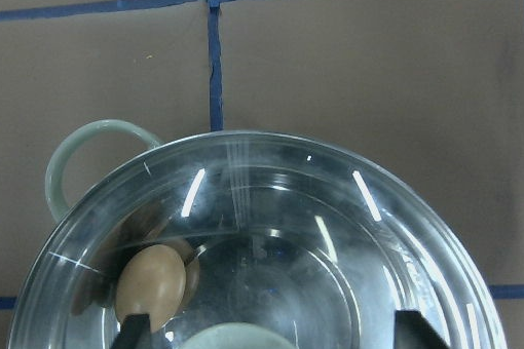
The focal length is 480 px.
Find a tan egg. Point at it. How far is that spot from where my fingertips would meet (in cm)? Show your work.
Where the fingertips would meet: pixel (269, 328), depth: about 16.0 cm
Tan egg: pixel (153, 279), depth: about 29.7 cm
Forward = object depth - fingertip depth = 29.7 - 16.0 = 13.7 cm
Right of the fingertips: about -6.2 cm
Down from the fingertips: about 1.9 cm
Straight-line distance = sqrt(forward^2 + right^2 + down^2) = sqrt(13.7^2 + (-6.2)^2 + 1.9^2) = 15.2 cm
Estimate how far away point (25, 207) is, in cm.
38.9
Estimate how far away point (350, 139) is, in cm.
36.4
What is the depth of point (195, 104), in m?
0.380
